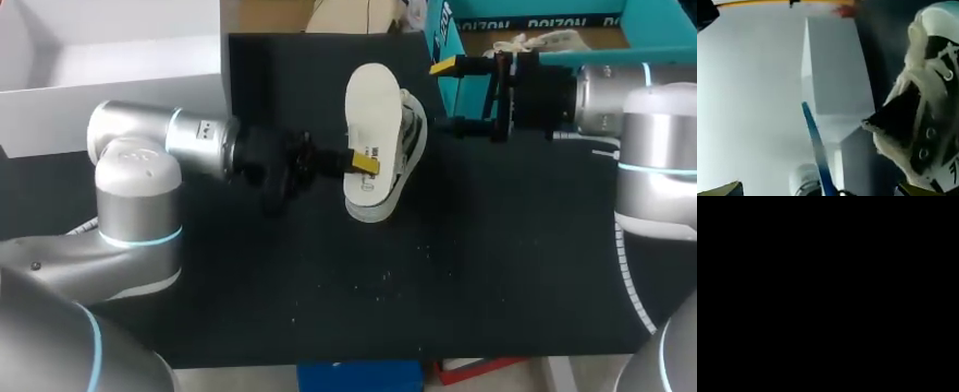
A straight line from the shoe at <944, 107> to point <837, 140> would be 63 cm long.
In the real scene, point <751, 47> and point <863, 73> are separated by 166 cm, point to point.
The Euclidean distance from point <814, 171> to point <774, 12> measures 202 cm.
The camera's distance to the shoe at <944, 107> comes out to 16 cm.
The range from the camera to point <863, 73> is 50 cm.
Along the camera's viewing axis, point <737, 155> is 153 cm out.
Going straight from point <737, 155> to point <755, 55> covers 94 cm.
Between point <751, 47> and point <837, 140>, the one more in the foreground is point <837, 140>.
